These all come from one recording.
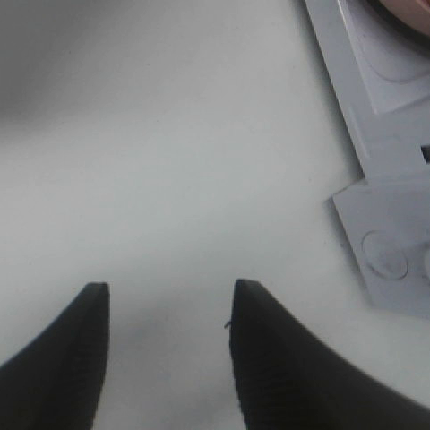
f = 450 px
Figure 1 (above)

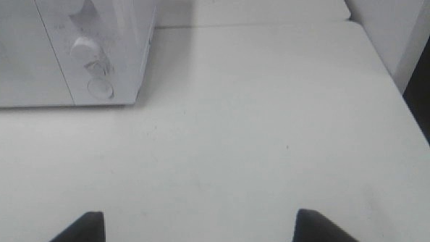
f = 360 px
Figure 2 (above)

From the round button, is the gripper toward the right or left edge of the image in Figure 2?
right
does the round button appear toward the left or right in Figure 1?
right
